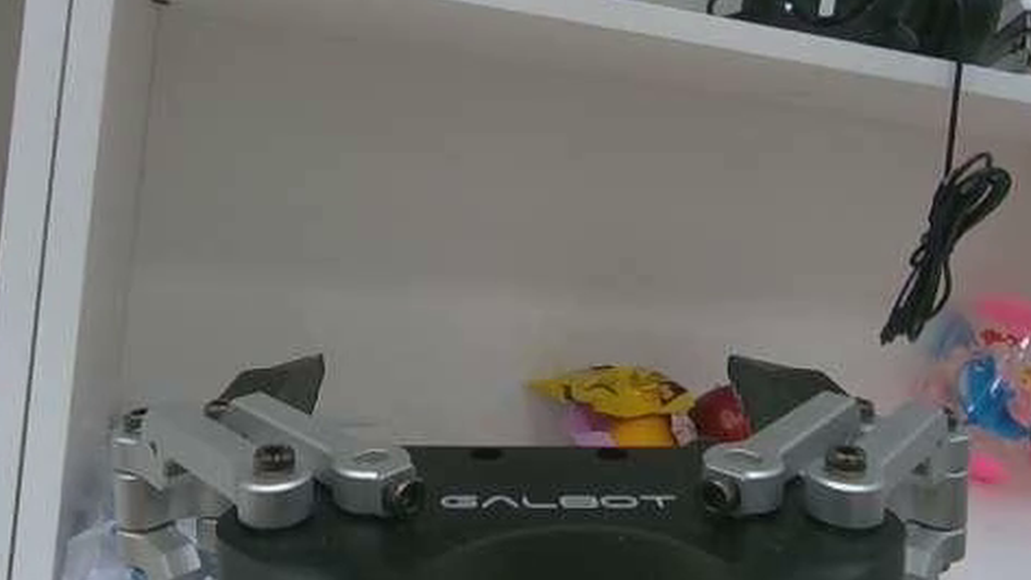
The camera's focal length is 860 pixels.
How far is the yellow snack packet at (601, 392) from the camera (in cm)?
70.7
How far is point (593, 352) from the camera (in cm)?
75.5
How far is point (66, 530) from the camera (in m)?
0.434
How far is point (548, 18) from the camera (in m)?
0.476
